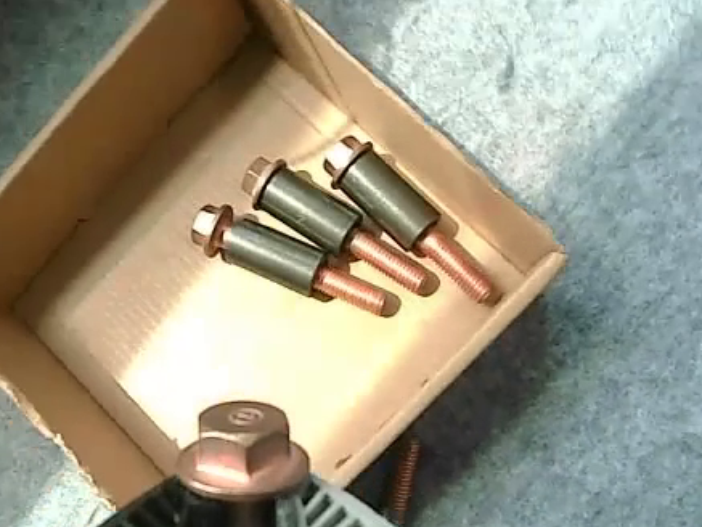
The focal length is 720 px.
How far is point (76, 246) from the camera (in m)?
0.295
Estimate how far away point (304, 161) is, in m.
0.277
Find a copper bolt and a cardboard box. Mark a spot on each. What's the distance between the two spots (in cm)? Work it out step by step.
Copper bolt: pixel (407, 461), depth ≈ 26.1 cm
Cardboard box: pixel (74, 288), depth ≈ 29.5 cm
Gap across the image ≈ 14.5 cm
Depth gap = 29.5 - 26.1 = 3.4 cm
Total distance = √(gap across the image² + depth gap²) = √(14.5² + 3.4²) = 14.9 cm
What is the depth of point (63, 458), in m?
0.296
